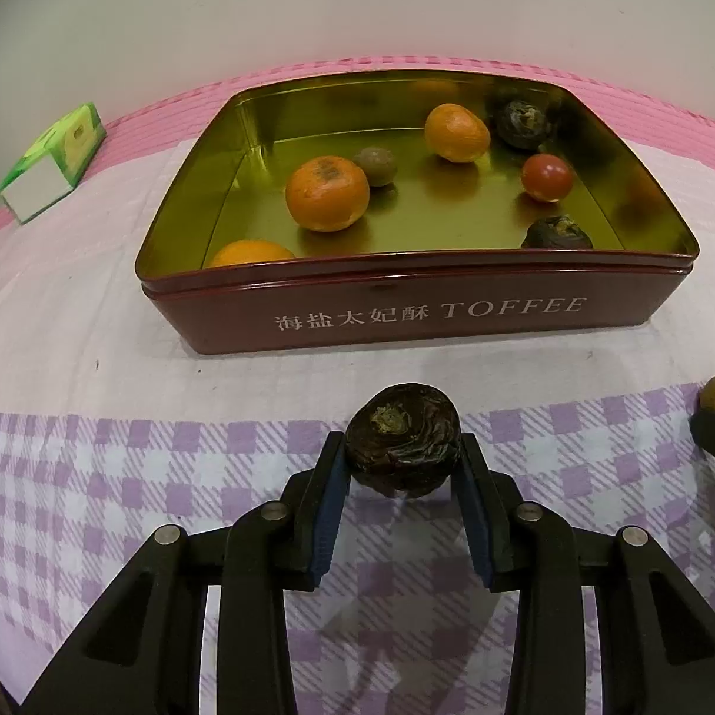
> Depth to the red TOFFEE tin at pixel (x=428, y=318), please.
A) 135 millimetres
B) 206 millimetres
A) 135 millimetres
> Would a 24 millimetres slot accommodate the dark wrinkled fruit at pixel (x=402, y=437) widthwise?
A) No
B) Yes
A) No
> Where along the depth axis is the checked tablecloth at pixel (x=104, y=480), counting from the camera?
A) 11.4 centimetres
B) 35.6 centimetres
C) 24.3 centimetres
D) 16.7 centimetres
A) 11.4 centimetres
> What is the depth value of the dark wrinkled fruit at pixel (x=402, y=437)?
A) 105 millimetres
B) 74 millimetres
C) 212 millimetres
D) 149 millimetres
A) 105 millimetres
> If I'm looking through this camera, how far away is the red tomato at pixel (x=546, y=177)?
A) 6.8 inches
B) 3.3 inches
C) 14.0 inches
A) 6.8 inches
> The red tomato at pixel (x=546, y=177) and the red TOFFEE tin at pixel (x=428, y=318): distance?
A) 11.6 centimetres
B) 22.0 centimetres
A) 11.6 centimetres
